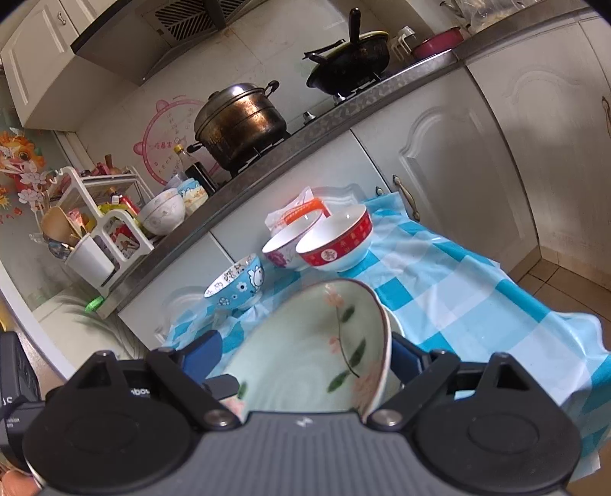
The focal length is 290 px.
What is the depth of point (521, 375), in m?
0.063
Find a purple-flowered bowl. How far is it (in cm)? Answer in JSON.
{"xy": [286, 248], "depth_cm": 41.2}
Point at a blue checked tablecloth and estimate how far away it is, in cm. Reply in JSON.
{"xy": [458, 289], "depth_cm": 19.9}
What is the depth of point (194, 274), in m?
0.632
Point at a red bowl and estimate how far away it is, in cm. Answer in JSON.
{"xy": [336, 244], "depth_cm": 31.7}
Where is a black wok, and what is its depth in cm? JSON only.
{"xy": [351, 64], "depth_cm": 61.3}
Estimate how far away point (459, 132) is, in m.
0.563
